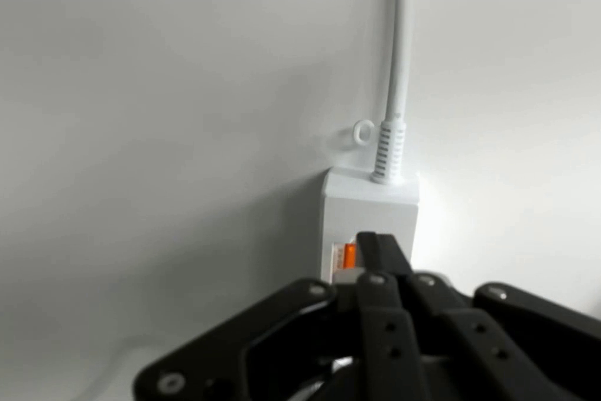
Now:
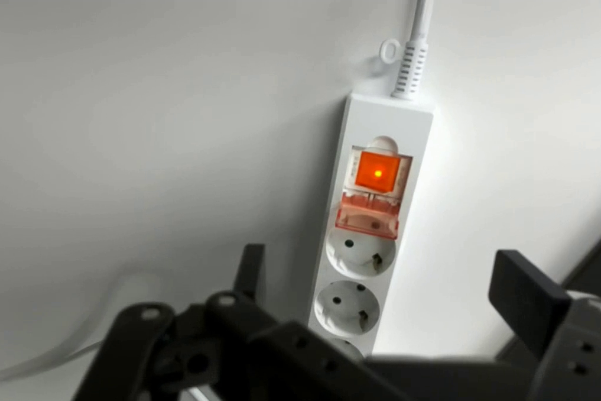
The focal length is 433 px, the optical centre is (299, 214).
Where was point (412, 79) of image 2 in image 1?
[391, 162]
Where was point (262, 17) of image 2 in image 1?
[222, 93]
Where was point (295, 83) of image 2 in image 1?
[266, 159]
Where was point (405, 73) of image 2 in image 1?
[383, 156]
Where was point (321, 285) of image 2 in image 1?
hidden
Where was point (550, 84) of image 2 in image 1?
[546, 154]
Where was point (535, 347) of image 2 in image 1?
on the gripper
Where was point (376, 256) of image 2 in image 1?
hidden
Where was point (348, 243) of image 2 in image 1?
hidden
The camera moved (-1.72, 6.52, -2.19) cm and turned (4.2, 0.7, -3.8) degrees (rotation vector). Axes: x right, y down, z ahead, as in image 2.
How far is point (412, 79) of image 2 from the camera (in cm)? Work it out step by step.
In image 1: (391, 162)
Lens distortion: small
Corrected for the turn = (391, 162) rotated by (-4.2, -0.7, 3.8) degrees = (387, 200)
Disparity in y = 200 - 79 = 121 px
Pixels from centre = 200 - 214 = -14 px
Depth = (focal length * move down - pixels from centre * move ahead) / disparity = (433 * 6.52 - (-14) * (-2.19)) / 121 = (2823.16 - 30.66) / 121 = 2792.5 / 121 = 23.1 cm
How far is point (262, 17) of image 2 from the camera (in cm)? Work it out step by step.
In image 1: (222, 93)
Lens distortion: small
Corrected for the turn = (222, 93) rotated by (-4.2, -0.7, 3.8) degrees = (225, 121)
Disparity in y = 121 - 17 = 104 px
Pixels from centre = 121 - 214 = -93 px
Depth = (focal length * move down - pixels from centre * move ahead) / disparity = (433 * 6.52 - (-93) * (-2.19)) / 104 = (2823.16 - 203.67) / 104 = 2619.49 / 104 = 25.2 cm
